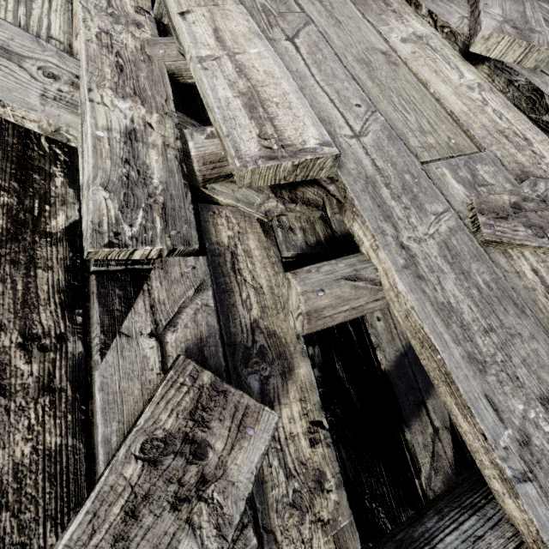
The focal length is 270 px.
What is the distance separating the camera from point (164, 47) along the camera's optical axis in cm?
210

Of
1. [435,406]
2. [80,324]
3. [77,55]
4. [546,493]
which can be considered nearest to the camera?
[546,493]

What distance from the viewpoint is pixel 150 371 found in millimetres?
1257

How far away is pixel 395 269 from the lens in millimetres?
1355

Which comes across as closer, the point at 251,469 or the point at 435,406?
the point at 251,469

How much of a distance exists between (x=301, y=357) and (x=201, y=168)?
1377mm

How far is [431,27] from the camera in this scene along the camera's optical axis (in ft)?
8.52

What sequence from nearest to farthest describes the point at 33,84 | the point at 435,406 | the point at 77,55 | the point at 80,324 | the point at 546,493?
the point at 546,493, the point at 80,324, the point at 33,84, the point at 77,55, the point at 435,406

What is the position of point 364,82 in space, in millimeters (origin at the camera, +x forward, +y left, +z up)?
(2131, -696, 1488)

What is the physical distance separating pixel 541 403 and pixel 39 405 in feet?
6.91

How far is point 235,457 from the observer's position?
1178mm

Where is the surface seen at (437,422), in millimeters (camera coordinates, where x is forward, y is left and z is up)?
(2094, -1240, -1129)

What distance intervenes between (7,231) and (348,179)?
5.89ft

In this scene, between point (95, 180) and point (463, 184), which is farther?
point (463, 184)

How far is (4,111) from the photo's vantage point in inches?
59.6

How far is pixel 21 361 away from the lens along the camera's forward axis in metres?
1.19

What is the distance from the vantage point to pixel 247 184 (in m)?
1.43

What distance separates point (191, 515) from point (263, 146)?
1648mm

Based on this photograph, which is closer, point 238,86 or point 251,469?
point 251,469

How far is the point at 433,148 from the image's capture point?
1.88m

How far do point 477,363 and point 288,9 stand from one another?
10.5 feet

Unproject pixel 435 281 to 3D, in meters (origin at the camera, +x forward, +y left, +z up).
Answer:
(1.35, -0.79, -0.04)

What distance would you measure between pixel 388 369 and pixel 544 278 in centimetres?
109
